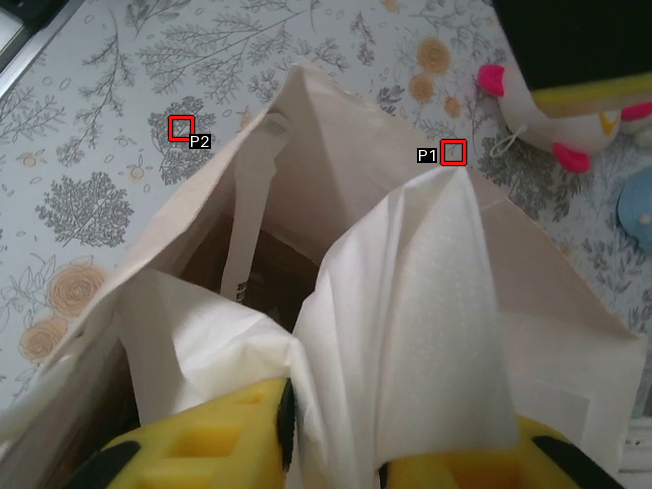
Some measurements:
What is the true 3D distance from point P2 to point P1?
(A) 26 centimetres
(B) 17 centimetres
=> A
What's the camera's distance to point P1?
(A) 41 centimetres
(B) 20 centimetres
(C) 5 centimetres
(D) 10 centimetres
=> A
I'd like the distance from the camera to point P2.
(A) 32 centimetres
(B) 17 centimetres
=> A
